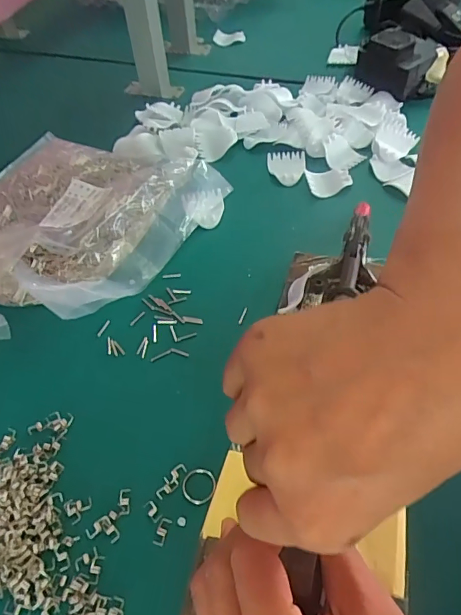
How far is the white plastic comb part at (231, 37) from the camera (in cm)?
69.7
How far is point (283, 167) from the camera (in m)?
0.473
